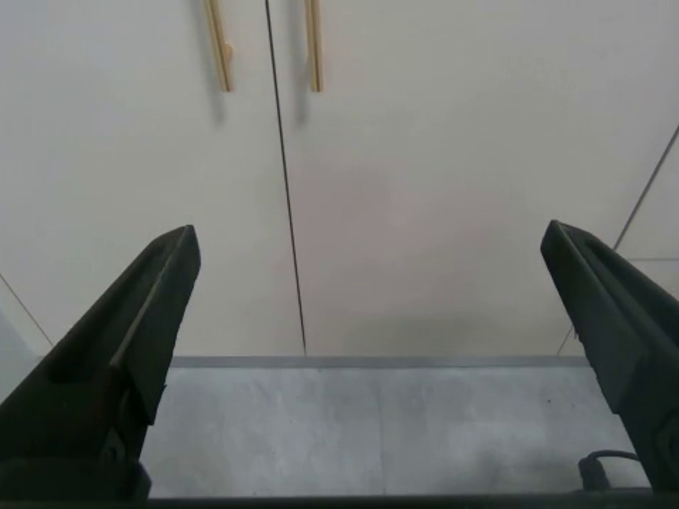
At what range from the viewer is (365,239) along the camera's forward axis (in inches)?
21.43

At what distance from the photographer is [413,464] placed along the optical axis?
0.688 meters

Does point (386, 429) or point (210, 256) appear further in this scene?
point (386, 429)

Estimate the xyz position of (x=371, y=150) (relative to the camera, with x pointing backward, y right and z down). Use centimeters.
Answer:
(-46.1, 3.1, -10.3)

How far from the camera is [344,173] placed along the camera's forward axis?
47.9 cm

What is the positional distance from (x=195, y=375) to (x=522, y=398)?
55.6 cm

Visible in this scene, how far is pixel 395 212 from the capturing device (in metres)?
0.518

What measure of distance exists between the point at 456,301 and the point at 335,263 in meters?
0.180

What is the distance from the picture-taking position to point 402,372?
805 millimetres

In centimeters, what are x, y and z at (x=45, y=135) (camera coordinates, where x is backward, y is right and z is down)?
(-44.9, -28.7, -11.7)

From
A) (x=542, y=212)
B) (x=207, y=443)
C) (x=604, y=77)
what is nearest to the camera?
(x=604, y=77)

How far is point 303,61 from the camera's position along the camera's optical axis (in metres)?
0.400

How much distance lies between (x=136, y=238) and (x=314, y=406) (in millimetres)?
395

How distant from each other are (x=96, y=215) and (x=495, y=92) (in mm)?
439

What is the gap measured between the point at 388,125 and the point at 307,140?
7.9 cm

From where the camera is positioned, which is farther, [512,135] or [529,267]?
[529,267]

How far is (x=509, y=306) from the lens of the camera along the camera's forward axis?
25.05 inches

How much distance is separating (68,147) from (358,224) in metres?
0.308

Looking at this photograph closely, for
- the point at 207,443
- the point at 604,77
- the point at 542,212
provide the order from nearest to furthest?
1. the point at 604,77
2. the point at 542,212
3. the point at 207,443

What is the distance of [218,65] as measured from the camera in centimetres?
39.7

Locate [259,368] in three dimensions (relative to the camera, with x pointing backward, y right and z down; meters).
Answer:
(-0.803, -0.140, 0.199)

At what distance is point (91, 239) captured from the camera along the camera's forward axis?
1.785ft

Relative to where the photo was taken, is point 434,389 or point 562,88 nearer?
point 562,88
